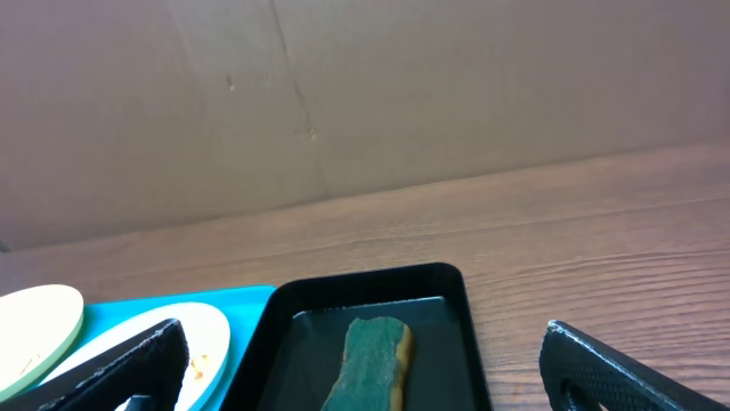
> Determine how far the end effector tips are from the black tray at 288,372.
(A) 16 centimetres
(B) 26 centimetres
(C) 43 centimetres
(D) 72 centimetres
B
